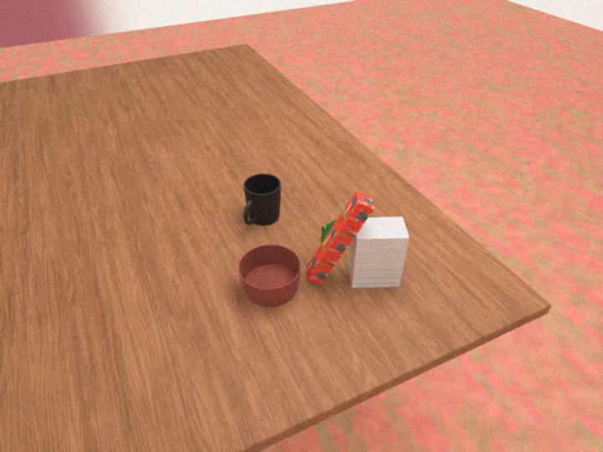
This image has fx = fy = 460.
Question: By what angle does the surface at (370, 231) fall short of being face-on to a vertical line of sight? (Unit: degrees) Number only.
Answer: 0

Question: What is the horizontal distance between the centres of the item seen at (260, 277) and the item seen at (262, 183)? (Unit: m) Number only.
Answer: 0.236

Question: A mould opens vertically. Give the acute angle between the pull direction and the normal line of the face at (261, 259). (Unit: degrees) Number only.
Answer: 83

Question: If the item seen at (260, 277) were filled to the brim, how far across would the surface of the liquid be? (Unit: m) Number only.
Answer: 0.123

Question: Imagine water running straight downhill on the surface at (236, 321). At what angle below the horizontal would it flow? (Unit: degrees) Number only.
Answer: 0

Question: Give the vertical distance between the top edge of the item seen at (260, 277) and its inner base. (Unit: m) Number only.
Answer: 0.052

